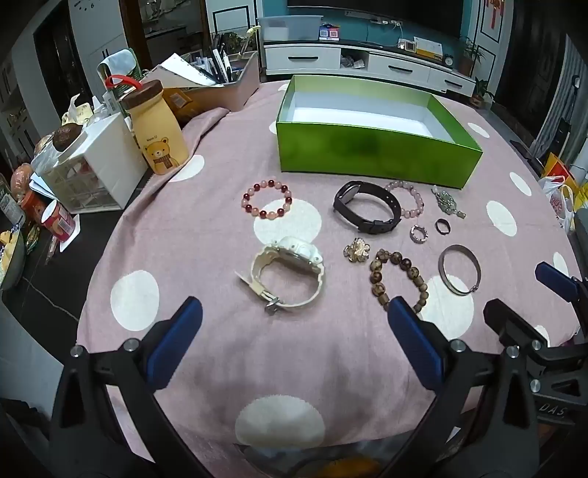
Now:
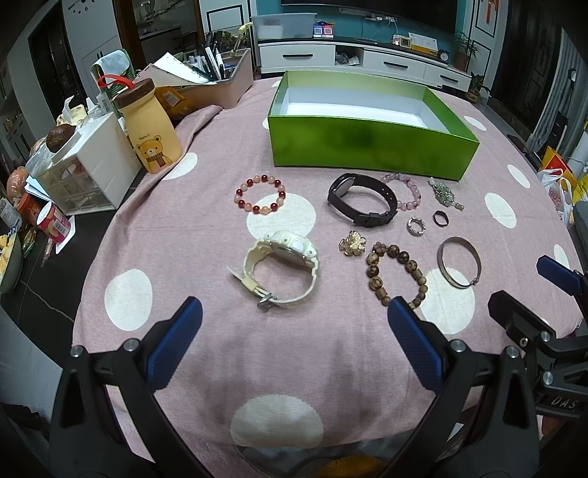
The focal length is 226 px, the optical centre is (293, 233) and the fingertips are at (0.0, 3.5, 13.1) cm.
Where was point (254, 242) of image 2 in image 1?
[261, 247]
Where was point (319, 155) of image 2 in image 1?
[325, 162]
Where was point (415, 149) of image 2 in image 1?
[419, 157]
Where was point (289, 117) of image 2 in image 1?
[297, 123]
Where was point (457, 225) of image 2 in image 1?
[459, 233]
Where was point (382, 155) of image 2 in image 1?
[386, 163]
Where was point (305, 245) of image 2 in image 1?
[312, 251]
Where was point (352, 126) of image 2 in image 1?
[358, 134]
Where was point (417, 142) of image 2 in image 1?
[421, 150]
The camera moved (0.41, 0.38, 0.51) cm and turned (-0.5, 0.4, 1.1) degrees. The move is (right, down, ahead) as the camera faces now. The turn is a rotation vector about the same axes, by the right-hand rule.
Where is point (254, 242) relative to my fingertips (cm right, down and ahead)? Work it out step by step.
Match in image 1: (261, 247)
Lens distortion: small
With the camera's turn undone = (261, 247) rotated by (0.5, -0.4, -1.1) degrees = (260, 246)
Parallax in x = 260 - 254 = 6 px, too small to triangulate
Depth ≈ 22.1 cm
Right of the camera = (x - centre x) * depth / focal length = (254 - 293) * 22.1 / 226 = -3.8 cm
Down from the camera = (y - centre y) * depth / focal length = (242 - 233) * 22.1 / 226 = 0.9 cm
Offset = (right, down, depth) - fingertips = (-3.8, 0.9, 22.1) - (0.0, 3.5, 13.1) = (-3.8, -2.6, 9.0) cm
Between the fingers? no
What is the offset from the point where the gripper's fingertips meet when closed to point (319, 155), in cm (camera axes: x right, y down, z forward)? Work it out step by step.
Match in image 1: (325, 162)
Lens distortion: small
With the camera's turn undone = (325, 162) rotated by (0.5, -0.4, -1.1) degrees = (322, 159)
Parallax in y = 159 - 155 = 4 px, too small to triangulate
Depth ≈ 26.3 cm
Right of the camera ≈ 3.2 cm
Down from the camera ≈ -9.4 cm
Offset = (right, down, depth) - fingertips = (3.2, -9.4, 26.3) - (0.0, 3.5, 13.1) = (3.2, -12.9, 13.2) cm
Between the fingers? no
